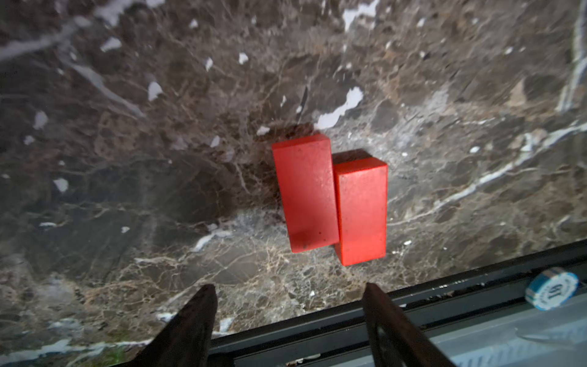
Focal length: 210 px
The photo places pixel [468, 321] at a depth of 188 mm.
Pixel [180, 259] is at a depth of 131 mm.
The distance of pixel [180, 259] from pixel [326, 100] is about 127 mm.
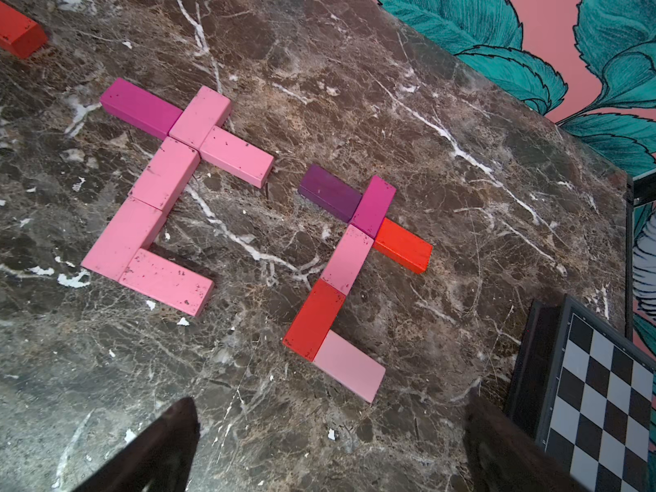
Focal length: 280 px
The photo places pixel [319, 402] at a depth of 233 mm.
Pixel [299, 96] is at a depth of 315 mm.
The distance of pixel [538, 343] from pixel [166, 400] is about 354 mm.
